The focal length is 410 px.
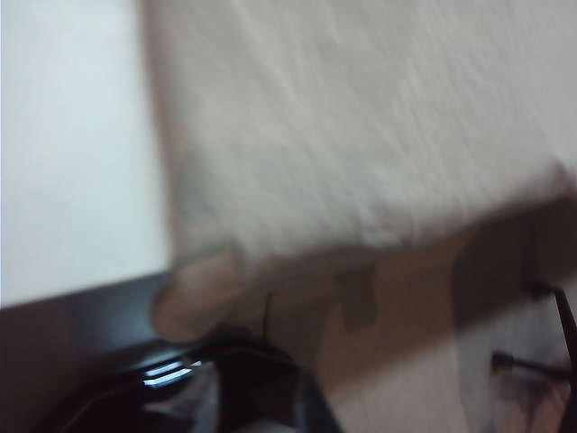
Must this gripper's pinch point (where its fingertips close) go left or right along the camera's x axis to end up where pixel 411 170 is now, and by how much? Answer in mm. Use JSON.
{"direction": "right", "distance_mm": 66}

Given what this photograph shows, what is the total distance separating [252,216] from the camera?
0.15 metres

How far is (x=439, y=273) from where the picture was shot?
1.22 m

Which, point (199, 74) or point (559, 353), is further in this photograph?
point (559, 353)

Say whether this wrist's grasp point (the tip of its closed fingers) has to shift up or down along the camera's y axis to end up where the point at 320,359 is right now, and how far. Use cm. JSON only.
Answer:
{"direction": "down", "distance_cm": 29.1}

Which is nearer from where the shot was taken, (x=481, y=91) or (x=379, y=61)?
(x=379, y=61)

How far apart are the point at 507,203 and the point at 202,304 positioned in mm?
190

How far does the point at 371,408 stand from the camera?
3.361 ft

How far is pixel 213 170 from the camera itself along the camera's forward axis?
144mm

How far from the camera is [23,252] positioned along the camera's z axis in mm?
111

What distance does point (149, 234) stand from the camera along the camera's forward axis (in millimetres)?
129

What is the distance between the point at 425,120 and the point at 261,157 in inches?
4.02

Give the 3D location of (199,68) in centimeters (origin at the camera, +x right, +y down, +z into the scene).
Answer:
(-3.4, -5.3, 14.6)

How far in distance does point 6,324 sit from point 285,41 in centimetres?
13.9

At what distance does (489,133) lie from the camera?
9.57 inches

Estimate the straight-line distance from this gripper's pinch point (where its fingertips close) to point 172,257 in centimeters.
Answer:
5.4

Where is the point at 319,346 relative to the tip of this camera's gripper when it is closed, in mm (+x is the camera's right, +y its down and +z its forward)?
(64, 263, 859)

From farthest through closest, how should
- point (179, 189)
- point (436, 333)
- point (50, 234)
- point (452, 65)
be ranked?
point (436, 333)
point (452, 65)
point (179, 189)
point (50, 234)

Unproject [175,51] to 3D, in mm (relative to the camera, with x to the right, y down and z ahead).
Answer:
(-42, -57, 142)

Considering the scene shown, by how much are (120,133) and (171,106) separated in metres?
0.02

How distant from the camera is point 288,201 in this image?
0.16m

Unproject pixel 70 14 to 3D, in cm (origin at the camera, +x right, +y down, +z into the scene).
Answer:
(-6.9, -6.2, 12.6)

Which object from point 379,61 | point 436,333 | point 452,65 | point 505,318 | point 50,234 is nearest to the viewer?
point 50,234

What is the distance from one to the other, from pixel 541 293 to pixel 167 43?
169.2 cm

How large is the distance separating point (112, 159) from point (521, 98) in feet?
0.84

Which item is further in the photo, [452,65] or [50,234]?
[452,65]

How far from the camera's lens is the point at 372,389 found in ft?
3.39
